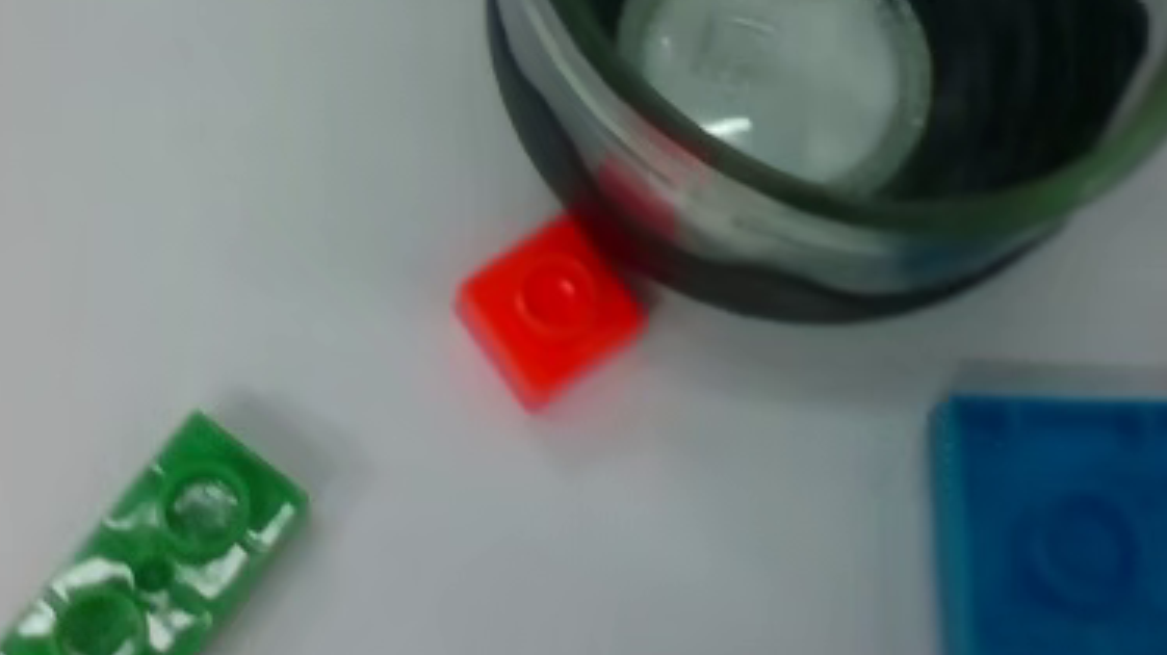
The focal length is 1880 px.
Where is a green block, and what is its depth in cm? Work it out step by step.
Location: (110, 634)
Opposite edges: (95, 533), (216, 631)
Apparent span = sqrt((216 - 95)^2 + (631 - 533)^2) = 156 px
True span: about 1.6 cm
Depth = focal length * true span / apparent span = 1880 * 1.6 / 156 = 19.3 cm
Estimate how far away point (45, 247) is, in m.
0.215
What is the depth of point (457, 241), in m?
0.223
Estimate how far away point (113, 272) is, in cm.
21.6
